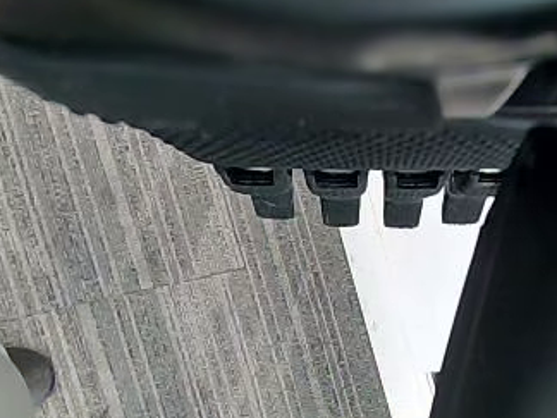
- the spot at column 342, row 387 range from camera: 27.5 in
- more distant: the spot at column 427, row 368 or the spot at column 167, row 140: the spot at column 427, row 368
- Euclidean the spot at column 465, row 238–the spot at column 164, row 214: 14.2 in
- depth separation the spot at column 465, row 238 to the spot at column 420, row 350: 3.9 in
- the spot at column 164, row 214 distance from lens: 26.2 in
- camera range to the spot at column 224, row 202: 27.5 in
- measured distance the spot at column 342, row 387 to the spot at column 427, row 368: 5.3 in
